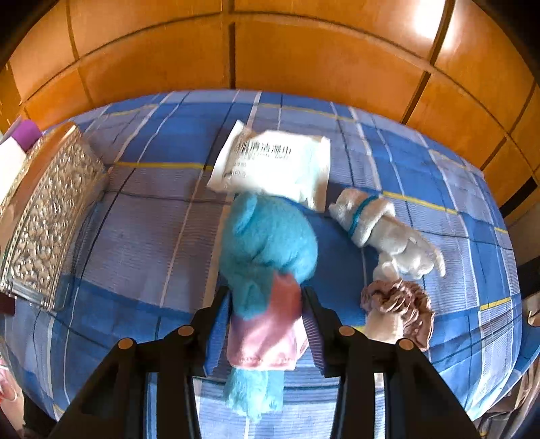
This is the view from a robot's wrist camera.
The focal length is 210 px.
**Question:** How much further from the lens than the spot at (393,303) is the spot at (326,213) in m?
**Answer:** 0.083 m

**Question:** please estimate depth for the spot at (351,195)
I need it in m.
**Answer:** 0.173 m

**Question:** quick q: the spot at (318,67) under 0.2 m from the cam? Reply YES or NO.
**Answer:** NO

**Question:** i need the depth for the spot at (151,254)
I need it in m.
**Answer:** 0.166 m

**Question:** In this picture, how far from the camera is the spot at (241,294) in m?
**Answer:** 0.102 m

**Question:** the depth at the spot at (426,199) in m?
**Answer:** 0.230 m

